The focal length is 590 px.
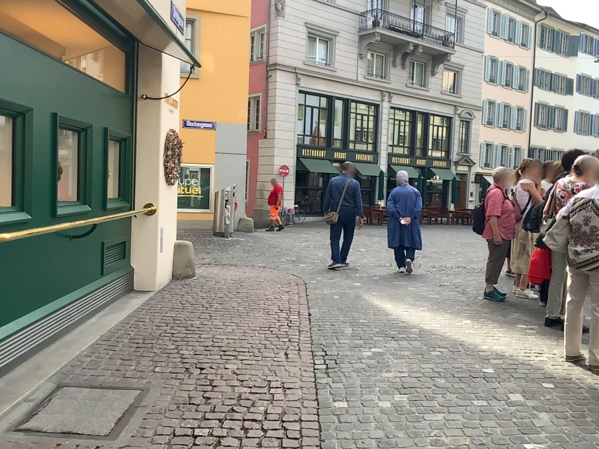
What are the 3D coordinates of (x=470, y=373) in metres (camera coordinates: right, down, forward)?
(1.19, 1.04, 4.14)

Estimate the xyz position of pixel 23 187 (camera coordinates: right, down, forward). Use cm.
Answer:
(-200, -27, 433)

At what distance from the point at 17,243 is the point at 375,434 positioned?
2.64 m

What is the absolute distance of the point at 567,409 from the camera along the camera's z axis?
348 centimetres

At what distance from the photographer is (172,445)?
303 centimetres

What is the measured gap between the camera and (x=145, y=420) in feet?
10.9

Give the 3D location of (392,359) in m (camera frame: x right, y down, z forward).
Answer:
(0.70, 1.02, 4.48)

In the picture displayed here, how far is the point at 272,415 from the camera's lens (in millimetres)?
3445

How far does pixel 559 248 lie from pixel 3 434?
3.97 m

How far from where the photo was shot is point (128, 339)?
481cm

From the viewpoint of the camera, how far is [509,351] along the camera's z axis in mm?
4631

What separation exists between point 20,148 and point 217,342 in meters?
2.09

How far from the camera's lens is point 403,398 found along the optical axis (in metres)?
3.71

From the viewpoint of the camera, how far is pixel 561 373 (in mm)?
4091

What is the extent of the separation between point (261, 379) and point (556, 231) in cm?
250

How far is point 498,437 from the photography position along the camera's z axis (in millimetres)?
3132
